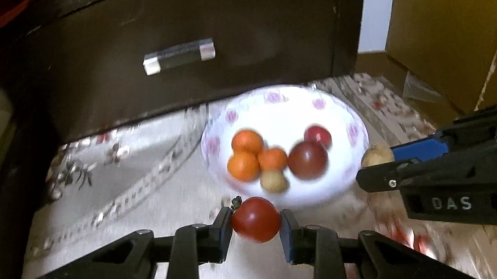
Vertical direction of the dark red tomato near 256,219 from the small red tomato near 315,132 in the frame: down
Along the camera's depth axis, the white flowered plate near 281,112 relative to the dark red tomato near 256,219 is farther.
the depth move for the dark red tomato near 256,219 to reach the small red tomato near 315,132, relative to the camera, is farther
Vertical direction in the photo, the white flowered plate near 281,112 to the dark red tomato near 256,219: down.
